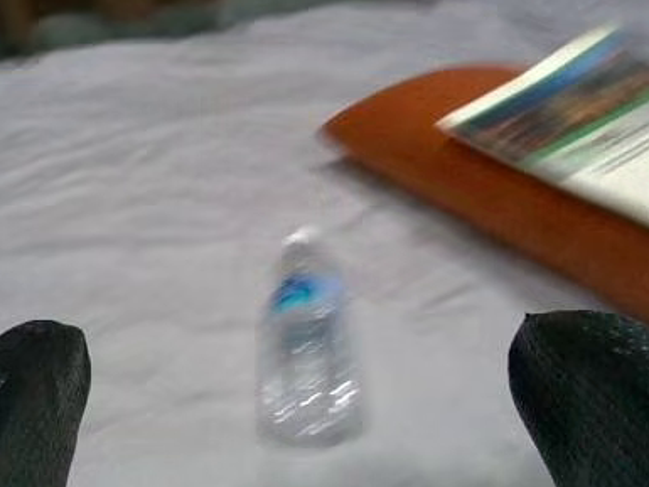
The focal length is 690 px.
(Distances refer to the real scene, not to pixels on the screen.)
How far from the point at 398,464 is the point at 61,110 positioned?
70.5cm

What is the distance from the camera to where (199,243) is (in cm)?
64.7

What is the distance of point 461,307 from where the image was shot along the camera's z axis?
1.874 ft

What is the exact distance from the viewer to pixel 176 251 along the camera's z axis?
636 millimetres

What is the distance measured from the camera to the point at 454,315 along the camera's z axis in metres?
0.56

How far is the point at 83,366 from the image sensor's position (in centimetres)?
10.1

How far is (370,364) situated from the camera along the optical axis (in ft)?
1.71

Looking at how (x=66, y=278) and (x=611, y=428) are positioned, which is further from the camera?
(x=66, y=278)

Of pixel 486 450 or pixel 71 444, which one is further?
pixel 486 450

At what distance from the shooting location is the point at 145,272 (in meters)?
0.61

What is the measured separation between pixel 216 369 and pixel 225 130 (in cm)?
43.3

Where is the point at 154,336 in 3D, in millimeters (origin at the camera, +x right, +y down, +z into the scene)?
(-137, 75, 540)

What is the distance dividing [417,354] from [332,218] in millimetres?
202

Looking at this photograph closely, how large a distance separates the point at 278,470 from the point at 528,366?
0.37 metres

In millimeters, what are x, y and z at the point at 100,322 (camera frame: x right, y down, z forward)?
(-187, 66, 556)

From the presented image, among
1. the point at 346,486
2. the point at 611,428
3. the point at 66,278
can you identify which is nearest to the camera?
the point at 611,428

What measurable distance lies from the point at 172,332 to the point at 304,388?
0.13 metres

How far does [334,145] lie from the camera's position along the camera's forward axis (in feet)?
2.72

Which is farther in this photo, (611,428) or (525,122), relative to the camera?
(525,122)

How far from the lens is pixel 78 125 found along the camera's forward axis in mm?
893

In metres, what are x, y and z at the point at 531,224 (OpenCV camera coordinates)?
(0.166, -0.014, 0.575)

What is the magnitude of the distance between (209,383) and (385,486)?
14.6 centimetres

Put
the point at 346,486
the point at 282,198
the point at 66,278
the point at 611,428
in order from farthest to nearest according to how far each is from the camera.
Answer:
the point at 282,198
the point at 66,278
the point at 346,486
the point at 611,428
